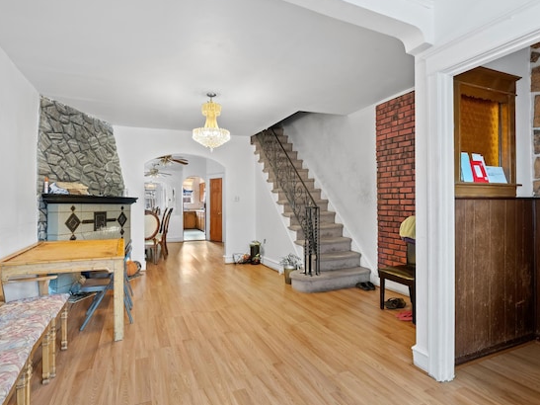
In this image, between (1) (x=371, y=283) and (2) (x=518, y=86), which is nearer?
(2) (x=518, y=86)

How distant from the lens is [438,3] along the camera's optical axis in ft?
6.93

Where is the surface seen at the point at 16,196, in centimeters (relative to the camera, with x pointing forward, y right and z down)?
(295, -258, -6)

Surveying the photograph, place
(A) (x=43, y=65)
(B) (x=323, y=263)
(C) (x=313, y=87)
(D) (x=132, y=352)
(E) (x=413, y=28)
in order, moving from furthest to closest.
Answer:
(B) (x=323, y=263)
(C) (x=313, y=87)
(A) (x=43, y=65)
(D) (x=132, y=352)
(E) (x=413, y=28)

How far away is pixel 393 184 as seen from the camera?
4165 millimetres

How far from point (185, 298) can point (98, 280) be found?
1.07 meters

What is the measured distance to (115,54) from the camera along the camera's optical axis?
9.28 feet

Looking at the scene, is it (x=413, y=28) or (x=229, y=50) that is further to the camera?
(x=229, y=50)

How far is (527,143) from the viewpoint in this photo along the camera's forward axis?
281cm

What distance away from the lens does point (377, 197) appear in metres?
4.46

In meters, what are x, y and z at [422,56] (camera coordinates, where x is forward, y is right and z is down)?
(2.22, 1.11, -1.06)

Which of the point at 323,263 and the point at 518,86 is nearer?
the point at 518,86

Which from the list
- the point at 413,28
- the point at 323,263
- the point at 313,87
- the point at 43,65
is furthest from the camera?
the point at 323,263

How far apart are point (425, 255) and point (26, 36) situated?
12.0 feet

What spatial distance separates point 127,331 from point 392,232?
348 cm

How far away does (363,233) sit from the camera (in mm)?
4770

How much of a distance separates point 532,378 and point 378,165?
2.92 meters

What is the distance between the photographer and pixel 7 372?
4.18 feet

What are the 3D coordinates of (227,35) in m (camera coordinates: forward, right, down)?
(2.51, -0.36, -1.40)

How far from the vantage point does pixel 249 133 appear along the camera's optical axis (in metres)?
6.21

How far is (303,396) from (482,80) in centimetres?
278

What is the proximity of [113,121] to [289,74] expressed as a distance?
11.0 feet

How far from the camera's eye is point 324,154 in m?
5.77
